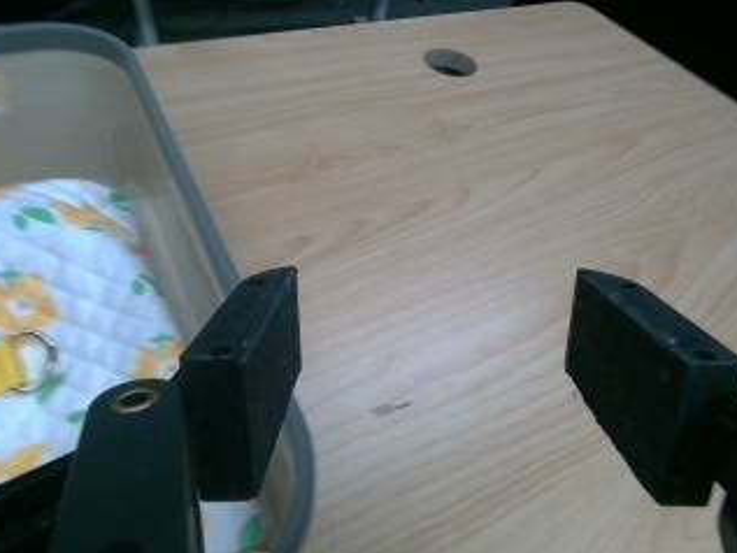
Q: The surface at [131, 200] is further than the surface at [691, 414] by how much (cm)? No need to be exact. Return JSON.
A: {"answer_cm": 22}
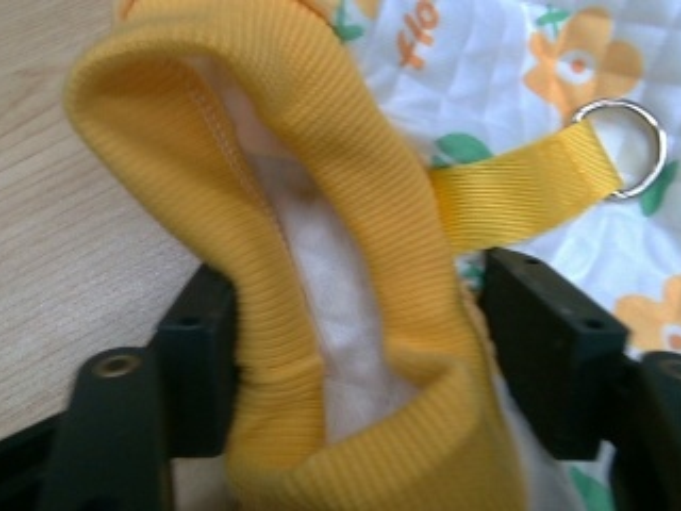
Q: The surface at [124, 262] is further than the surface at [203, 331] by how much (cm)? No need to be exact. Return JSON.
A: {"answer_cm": 4}
